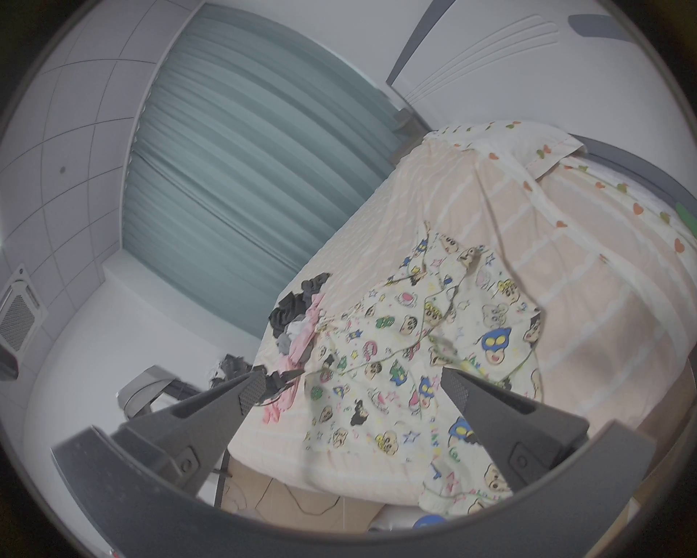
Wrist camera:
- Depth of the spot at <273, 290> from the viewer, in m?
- 2.189 meters
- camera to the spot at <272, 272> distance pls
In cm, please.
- 203.0 centimeters
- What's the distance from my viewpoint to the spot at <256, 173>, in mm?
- 1389 millimeters
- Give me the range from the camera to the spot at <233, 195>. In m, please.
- 1.489 meters
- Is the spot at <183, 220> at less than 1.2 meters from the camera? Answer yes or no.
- no
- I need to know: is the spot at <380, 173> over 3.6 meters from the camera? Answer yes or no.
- no
